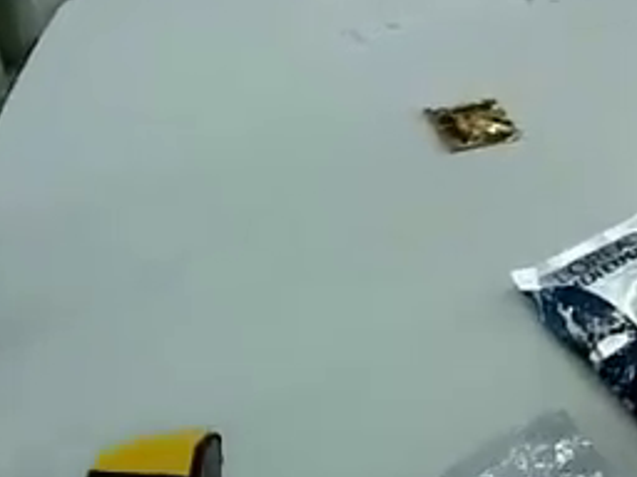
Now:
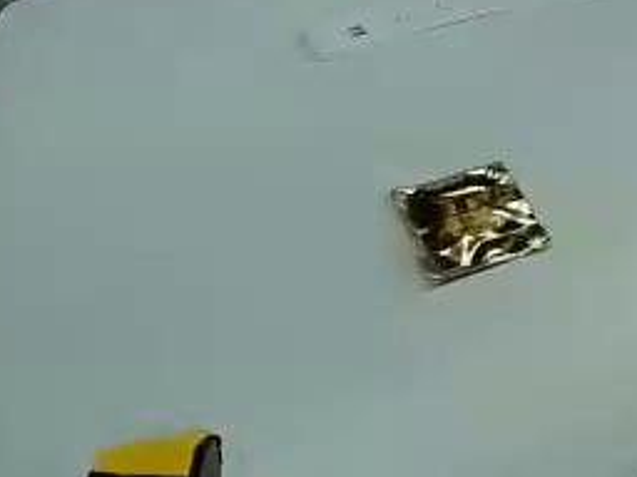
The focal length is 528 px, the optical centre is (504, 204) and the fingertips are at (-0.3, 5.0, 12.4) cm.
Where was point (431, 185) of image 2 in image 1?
[447, 108]
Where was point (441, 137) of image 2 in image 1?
[450, 84]
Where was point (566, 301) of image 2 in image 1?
[535, 164]
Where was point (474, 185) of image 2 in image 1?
[476, 108]
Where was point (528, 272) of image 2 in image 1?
[513, 151]
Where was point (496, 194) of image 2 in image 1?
[490, 112]
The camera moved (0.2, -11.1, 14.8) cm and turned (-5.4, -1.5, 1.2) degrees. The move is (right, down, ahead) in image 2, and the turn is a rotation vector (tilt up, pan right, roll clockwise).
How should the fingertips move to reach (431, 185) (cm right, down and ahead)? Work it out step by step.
Same point in image 1: (447, 108)
Lens distortion: small
Without the rotation = (447, 108) rotated by (5.4, 1.5, -1.2) degrees = (457, 57)
Parallax in y = 57 - 185 = -128 px
Pixels from centre = 57 - 204 = -147 px
Depth = (focal length * move down - pixels from centre * move ahead) / parallax = (528 * (-11.1) - (-147) * 14.8) / (-128) = (-5860.8 - (-2175.6)) / (-128) = -3685.2 / (-128) = 28.8 cm
Right of the camera = (x - centre x) * depth / focal length = (431 - 504) * 28.8 / 528 = -4.0 cm
Down from the camera = (y - centre y) * depth / focal length = (185 - 204) * 28.8 / 528 = -1.0 cm
Offset = (right, down, depth) - fingertips = (-4.0, -1.0, 28.8) - (-0.3, 5.0, 12.4) = (-3.7, -6.0, 16.4) cm
Between the fingers? no
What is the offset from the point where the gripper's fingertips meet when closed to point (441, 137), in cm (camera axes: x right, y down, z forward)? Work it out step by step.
Same point in image 1: (450, 84)
Lens distortion: small
Without the rotation = (450, 84) rotated by (5.4, 1.5, -1.2) degrees = (460, 32)
Parallax in y = 32 - 137 = -105 px
Pixels from centre = 32 - 204 = -172 px
Depth = (focal length * move down - pixels from centre * move ahead) / parallax = (528 * (-11.1) - (-172) * 14.8) / (-105) = (-5860.8 - (-2545.6)) / (-105) = -3315.2 / (-105) = 31.6 cm
Right of the camera = (x - centre x) * depth / focal length = (441 - 504) * 31.6 / 528 = -3.8 cm
Down from the camera = (y - centre y) * depth / focal length = (137 - 204) * 31.6 / 528 = -4.0 cm
Offset = (right, down, depth) - fingertips = (-3.8, -4.0, 31.6) - (-0.3, 5.0, 12.4) = (-3.5, -9.0, 19.2) cm
Between the fingers? no
